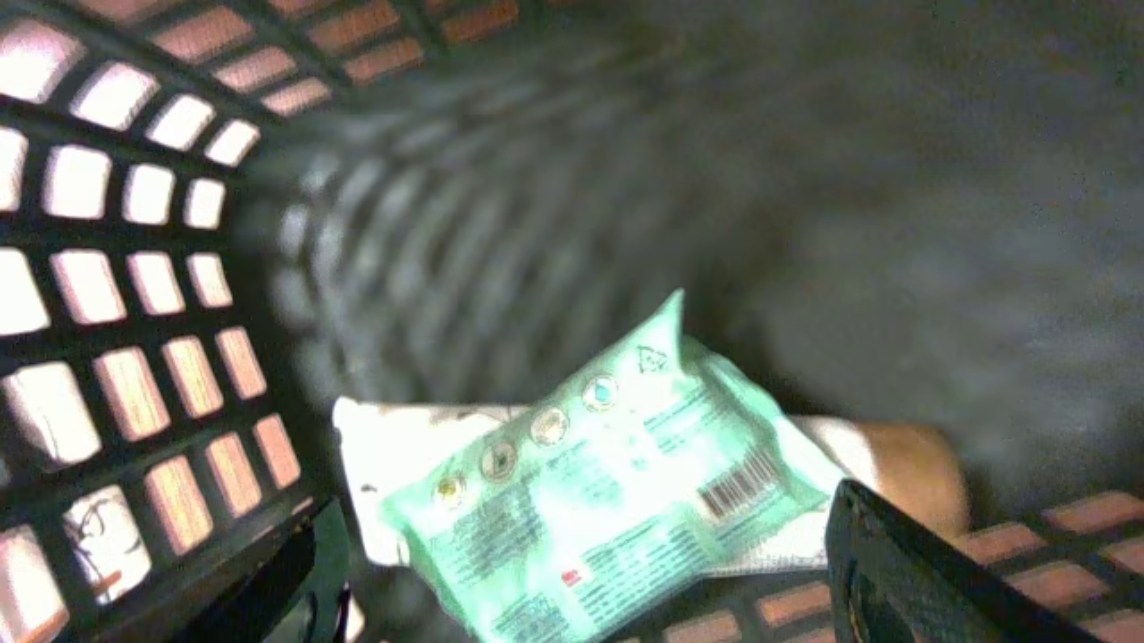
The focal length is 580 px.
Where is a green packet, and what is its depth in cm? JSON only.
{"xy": [630, 484], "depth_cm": 16.8}
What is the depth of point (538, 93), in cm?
22.1
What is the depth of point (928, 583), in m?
0.065
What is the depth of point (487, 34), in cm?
20.1
